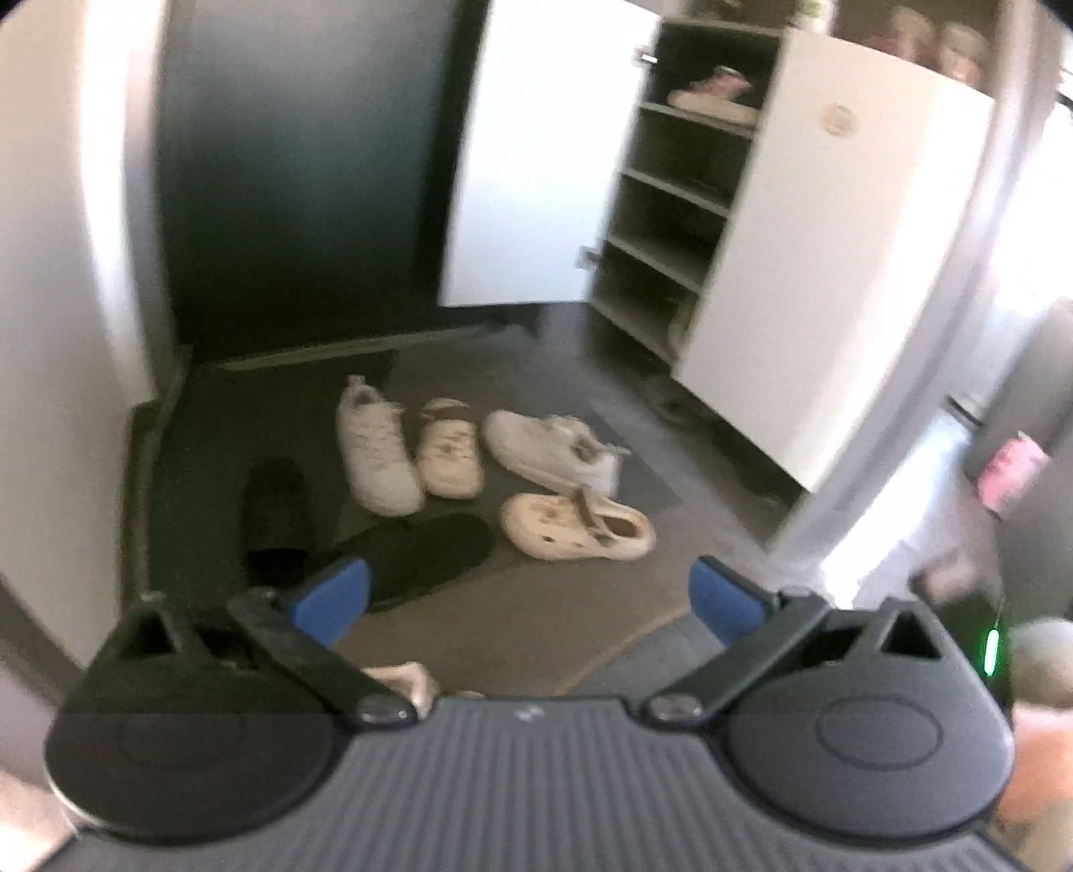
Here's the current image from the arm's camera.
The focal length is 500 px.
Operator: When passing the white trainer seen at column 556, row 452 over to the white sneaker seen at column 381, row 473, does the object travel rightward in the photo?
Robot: No.
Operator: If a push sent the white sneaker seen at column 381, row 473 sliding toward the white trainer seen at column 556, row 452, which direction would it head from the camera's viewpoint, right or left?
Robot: Right.
